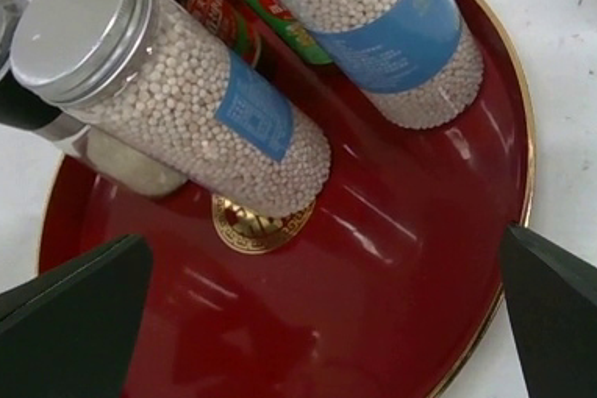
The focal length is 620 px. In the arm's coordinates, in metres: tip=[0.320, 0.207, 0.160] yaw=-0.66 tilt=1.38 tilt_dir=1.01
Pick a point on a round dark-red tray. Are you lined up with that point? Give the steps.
Round dark-red tray: at (303, 334)
Spot straight below the gripper: (471, 335)
Offset right in the image ≈ -0.087 m
Offset up in the image ≈ 0.013 m
Image right, in the arm's axes = (cos(yaw), sin(yaw)) = (cos(-0.66), sin(-0.66)) = (0.790, -0.613)
Image up, in the arm's axes = (-sin(yaw), cos(yaw)) = (0.613, 0.790)
Move = offset right × image right + offset up × image up = -0.087 × (0.790, -0.613) + 0.013 × (0.613, 0.790) = (-0.061, 0.064) m
Goal = tip + move = (0.320, 0.207) + (-0.061, 0.064) = (0.259, 0.271) m
Length of the move = √((-0.061)² + 0.064²) = 0.088 m
Lined up (within 0.02 m)? 0.088 ≥ 0.02, so no
